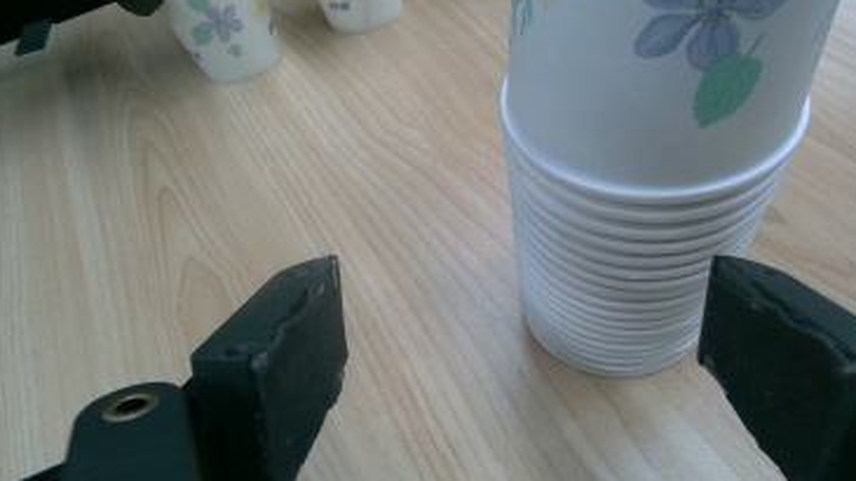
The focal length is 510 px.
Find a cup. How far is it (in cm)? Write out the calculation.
Location: (359, 3)
Endpoints: (322, 5), (402, 5)
Size in pixels = 402 - 322 = 80 px
True size ≈ 5.2 cm
Depth = focal length · true size / size in pixels = 510 · 5.2 / 80 = 33.1 cm
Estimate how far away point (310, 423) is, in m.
0.081
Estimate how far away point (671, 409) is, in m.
0.174
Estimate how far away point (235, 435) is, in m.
0.066
